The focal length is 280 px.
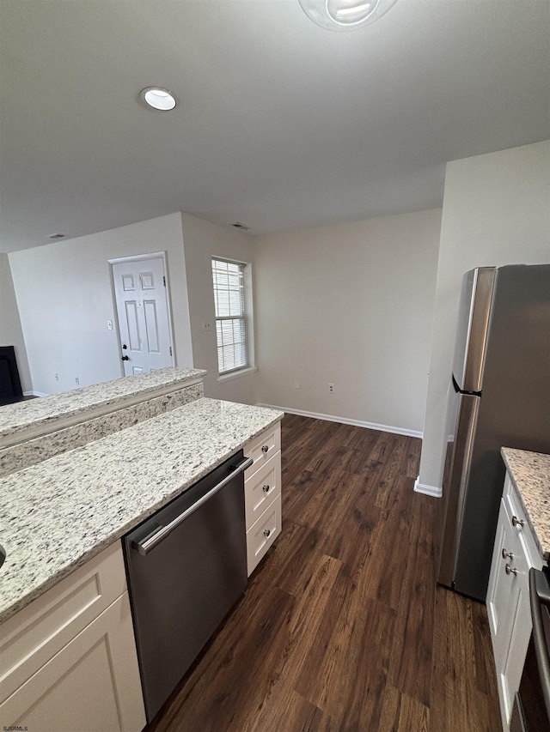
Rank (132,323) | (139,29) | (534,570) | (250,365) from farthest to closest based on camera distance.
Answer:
1. (250,365)
2. (132,323)
3. (139,29)
4. (534,570)

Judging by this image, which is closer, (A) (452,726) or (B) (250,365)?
(A) (452,726)

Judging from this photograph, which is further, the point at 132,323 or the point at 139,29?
the point at 132,323

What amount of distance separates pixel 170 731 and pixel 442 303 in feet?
8.62

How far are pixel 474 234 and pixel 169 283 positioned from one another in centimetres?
274

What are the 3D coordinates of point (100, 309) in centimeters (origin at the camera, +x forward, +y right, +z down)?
(386, -235, -77)

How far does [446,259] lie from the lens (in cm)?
202

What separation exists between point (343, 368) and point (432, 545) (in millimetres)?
2173

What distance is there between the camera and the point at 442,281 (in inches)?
81.2

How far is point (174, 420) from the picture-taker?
5.15ft

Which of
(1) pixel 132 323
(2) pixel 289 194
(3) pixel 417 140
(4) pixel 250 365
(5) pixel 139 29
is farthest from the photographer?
(4) pixel 250 365

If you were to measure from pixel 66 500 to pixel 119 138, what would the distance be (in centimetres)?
187

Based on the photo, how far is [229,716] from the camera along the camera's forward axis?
108 cm

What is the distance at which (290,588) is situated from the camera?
1.57 m

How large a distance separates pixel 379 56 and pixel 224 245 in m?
2.62

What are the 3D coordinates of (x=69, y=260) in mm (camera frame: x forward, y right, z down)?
(4008, -2894, -1486)

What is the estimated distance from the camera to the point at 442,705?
1.10 m

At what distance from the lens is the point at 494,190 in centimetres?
183

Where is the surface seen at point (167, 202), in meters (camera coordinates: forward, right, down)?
(2.63, -0.99, -1.51)

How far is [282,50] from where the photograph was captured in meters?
1.09

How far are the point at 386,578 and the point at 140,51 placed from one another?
8.95ft

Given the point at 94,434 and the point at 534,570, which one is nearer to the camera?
the point at 534,570

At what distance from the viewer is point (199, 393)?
1.92 metres
